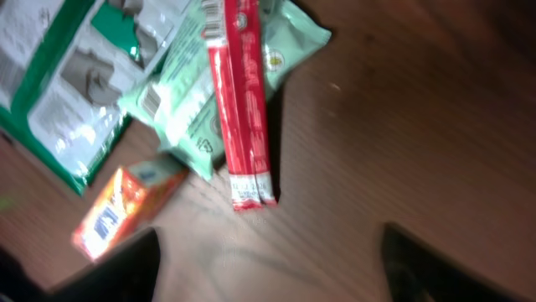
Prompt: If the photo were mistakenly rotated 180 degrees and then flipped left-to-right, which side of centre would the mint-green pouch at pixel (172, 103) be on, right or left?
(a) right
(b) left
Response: (b)

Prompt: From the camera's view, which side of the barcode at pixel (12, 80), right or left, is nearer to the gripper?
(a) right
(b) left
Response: (a)

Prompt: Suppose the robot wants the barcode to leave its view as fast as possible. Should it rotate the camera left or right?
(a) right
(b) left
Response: (a)

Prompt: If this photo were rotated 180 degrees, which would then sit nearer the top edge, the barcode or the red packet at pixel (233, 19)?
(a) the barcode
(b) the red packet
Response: (a)

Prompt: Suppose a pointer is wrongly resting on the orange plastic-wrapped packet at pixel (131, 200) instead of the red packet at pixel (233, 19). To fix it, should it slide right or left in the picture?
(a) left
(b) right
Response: (b)

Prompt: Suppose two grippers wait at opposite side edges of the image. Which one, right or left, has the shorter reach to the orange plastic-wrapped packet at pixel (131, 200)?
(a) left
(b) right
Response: (a)

